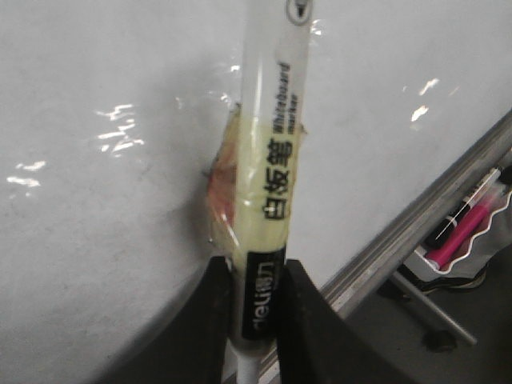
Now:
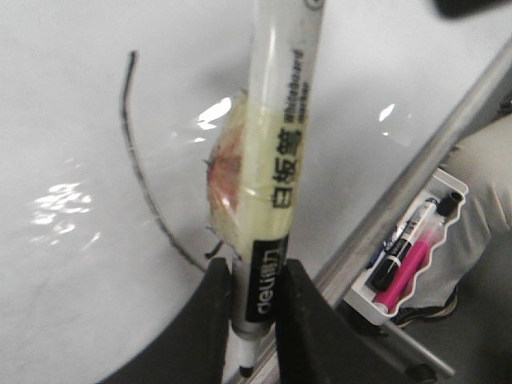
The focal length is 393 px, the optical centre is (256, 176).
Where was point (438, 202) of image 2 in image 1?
[502, 168]
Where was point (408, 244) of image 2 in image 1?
[467, 206]
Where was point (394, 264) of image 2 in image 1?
[450, 224]
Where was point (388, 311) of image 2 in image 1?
[439, 268]
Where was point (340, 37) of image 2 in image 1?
out of view
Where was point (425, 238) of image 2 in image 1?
[485, 202]
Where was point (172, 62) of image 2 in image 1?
out of view
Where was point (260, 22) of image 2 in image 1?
moved
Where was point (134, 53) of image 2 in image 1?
out of view
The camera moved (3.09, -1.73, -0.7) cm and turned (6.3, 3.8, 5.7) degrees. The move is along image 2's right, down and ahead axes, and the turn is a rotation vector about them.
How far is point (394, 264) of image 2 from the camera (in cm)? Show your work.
In image 1: (450, 224)
Lens distortion: small
Corrected for the turn = (450, 224) rotated by (-6.3, -3.8, -5.7) degrees = (427, 248)
Shift in x = 427 - 394 = 33 px
Pixels from centre = 427 - 256 = 171 px
Depth = (focal length * move right - pixels from centre * move ahead) / shift = (393 * 3.09 - 171 * (-0.7)) / 33 = (1214.37 - (-119.7)) / 33 = 1334.07 / 33 = 40.4 cm
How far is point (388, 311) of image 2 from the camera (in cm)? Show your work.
In image 1: (439, 268)
Lens distortion: small
Corrected for the turn = (439, 268) rotated by (-6.3, -3.8, -5.7) degrees = (423, 294)
Shift in x = 423 - 388 = 35 px
Pixels from centre = 423 - 256 = 167 px
Depth = (focal length * move right - pixels from centre * move ahead) / shift = (393 * 3.09 - 167 * (-0.7)) / 35 = (1214.37 - (-116.9)) / 35 = 1331.27 / 35 = 38.0 cm
